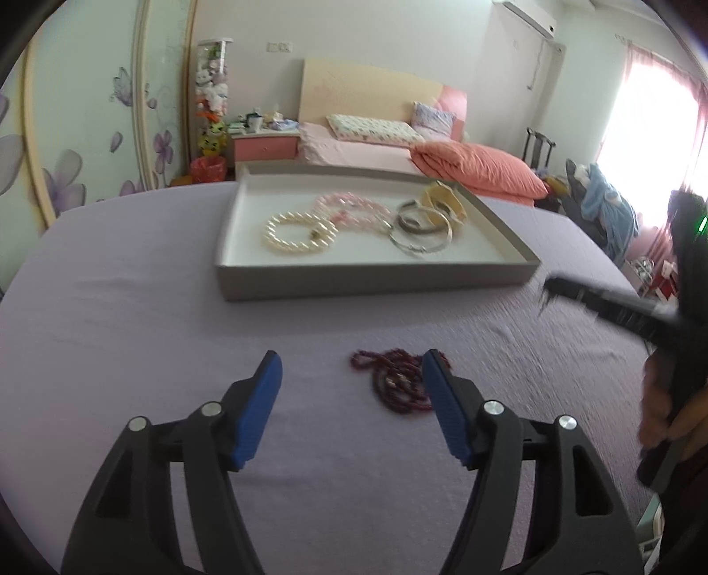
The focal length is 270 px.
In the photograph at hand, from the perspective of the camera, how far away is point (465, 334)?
0.692ft

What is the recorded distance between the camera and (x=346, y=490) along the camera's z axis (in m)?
0.117

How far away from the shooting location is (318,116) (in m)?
1.772

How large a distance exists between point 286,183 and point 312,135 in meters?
1.554

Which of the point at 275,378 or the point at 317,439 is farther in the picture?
the point at 317,439

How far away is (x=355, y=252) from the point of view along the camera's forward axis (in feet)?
0.856

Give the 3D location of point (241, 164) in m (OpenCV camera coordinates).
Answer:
(-0.769, -0.861, 1.635)

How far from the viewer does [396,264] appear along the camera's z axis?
8.01 inches

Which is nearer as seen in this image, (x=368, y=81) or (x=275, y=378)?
(x=275, y=378)

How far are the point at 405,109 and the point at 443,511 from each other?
2437 millimetres

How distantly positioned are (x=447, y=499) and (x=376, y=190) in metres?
0.362

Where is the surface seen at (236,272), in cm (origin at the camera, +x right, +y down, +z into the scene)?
(-7.9, -1.1, 17.5)

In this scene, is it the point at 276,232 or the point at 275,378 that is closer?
the point at 275,378

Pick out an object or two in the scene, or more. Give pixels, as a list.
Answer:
- dark red bead necklace [394, 382]

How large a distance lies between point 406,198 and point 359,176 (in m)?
0.074

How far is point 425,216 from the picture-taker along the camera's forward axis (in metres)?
0.343

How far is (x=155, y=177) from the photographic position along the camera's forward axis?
3.685 ft

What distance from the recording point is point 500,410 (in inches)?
2.73
